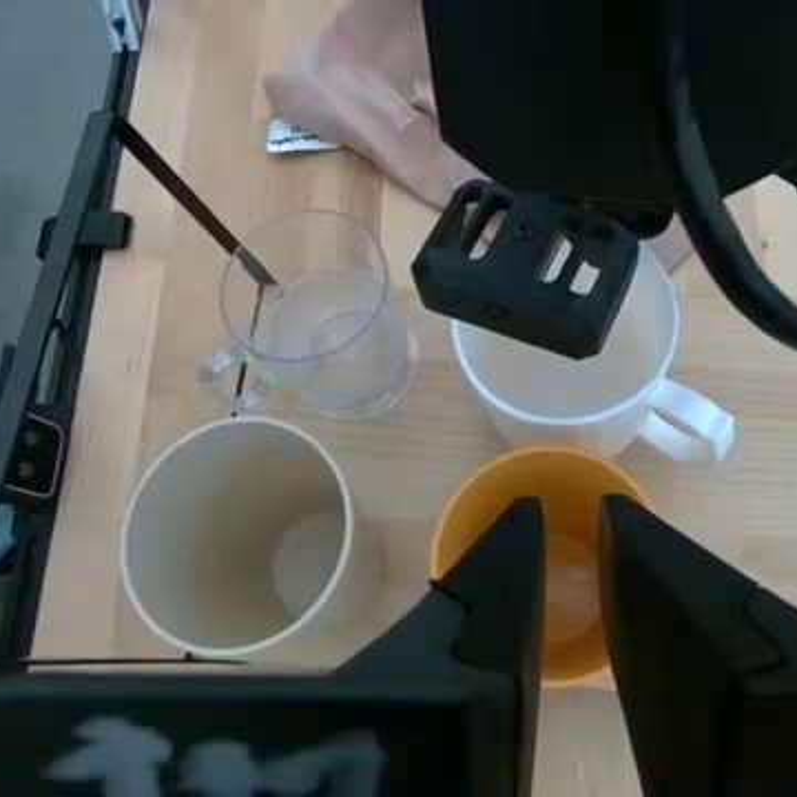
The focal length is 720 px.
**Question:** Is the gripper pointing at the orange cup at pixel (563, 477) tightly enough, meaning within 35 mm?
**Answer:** No.

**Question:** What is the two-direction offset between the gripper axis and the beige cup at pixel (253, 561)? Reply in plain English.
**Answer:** To line the gripper up with the beige cup at pixel (253, 561) in its own frame, it should move 124 mm left and 128 mm down.

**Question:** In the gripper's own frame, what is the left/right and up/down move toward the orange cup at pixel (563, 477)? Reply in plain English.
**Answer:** To center the orange cup at pixel (563, 477) on the tool axis, the gripper moves 13 mm right and 64 mm down.

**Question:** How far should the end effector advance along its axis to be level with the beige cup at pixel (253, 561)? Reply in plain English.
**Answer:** To be level with the beige cup at pixel (253, 561), the gripper must still advance 186 mm.

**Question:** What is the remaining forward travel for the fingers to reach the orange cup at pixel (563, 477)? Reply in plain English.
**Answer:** The along-axis distance from the fingertips to the orange cup at pixel (563, 477) works out to 145 mm.

